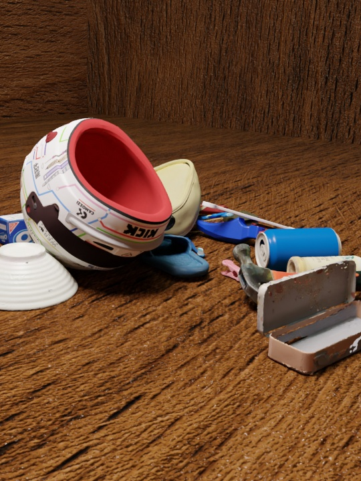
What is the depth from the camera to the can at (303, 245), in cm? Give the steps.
Opposite edges: (255, 250), (341, 248)
Real span parallel to the image plane ≈ 16.1 cm
Apparent span = √((341 − 255)² + (250 − 248)²) = 86 px
Focal length ≈ 610 px
Distance = focal length × real span / apparent span = 610 × 16.1 / 86 = 114.2 cm
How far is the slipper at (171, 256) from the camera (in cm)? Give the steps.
Opposite edges: (152, 249), (206, 274)
Real span parallel to the image plane ≈ 11.2 cm
Apparent span = √((206 − 152)² + (274 − 249)²) = 60 px
Distance = focal length × real span / apparent span = 610 × 11.2 / 60 = 113.9 cm
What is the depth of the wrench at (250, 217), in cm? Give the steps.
Opposite edges: (200, 207), (294, 228)
Real span parallel to the image plane ≈ 20.5 cm
Apparent span = √((294 − 200)² + (228 − 207)²) = 96 px
Distance = focal length × real span / apparent span = 610 × 20.5 / 96 = 130.3 cm
